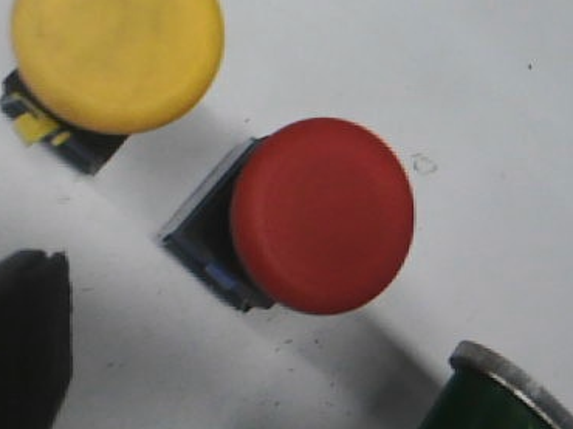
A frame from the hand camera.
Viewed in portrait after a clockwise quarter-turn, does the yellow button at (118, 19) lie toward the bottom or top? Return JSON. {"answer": "top"}
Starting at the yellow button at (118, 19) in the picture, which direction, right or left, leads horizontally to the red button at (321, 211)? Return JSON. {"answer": "right"}
